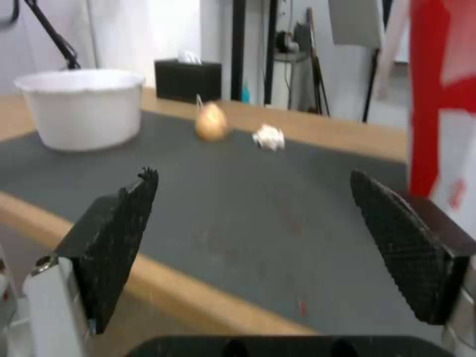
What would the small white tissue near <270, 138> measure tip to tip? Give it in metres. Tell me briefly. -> Roughly 0.069 m at its longest.
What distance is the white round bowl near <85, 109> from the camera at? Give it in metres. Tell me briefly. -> About 0.437 m.
